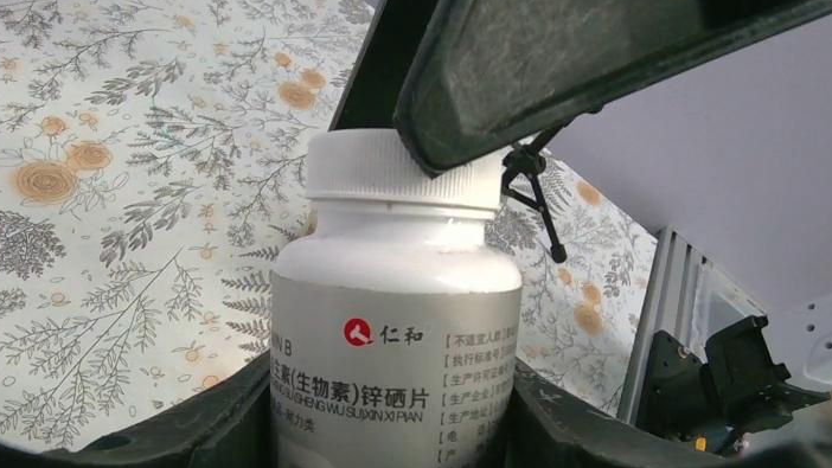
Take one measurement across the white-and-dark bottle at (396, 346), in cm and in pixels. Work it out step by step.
Real size: about 4.7 cm
Edges: (270, 346), (516, 346)
Size in pixels = 516 - 270 = 246 px
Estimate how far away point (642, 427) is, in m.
0.514
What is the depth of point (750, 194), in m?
0.678
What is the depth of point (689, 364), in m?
0.594
